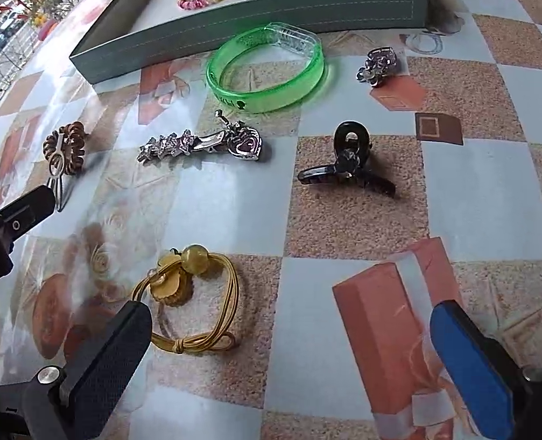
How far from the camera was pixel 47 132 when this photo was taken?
0.800 feet

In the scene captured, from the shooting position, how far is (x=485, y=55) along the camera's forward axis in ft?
0.542

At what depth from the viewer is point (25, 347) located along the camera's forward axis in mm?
158

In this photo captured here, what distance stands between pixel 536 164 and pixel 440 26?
12.6 cm

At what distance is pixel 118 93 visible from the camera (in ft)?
0.769

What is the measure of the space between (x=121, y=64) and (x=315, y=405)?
0.274 meters

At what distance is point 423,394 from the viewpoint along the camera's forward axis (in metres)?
0.105

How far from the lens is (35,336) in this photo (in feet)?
0.524

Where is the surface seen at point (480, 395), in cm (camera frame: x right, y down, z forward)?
(5.5, 4.8, 6.6)

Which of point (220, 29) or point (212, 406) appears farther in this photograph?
point (220, 29)

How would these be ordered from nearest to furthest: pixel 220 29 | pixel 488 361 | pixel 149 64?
1. pixel 488 361
2. pixel 220 29
3. pixel 149 64

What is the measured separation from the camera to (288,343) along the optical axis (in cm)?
12.8

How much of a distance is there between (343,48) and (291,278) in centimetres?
15.3

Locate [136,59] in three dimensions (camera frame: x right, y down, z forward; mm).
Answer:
(-110, -129, 230)

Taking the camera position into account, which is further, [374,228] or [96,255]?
[96,255]

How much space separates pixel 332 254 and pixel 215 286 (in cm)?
5.4

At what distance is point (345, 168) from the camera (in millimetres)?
137

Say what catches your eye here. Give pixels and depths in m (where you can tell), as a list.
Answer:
- small silver flower clip (377, 66): 0.173 m
- silver star clip (205, 147): 0.174 m
- brown coil hair tie (69, 144)
- green bangle (269, 77)
- grey-green tray (256, 18): 0.195 m
- yellow hair tie (191, 300)
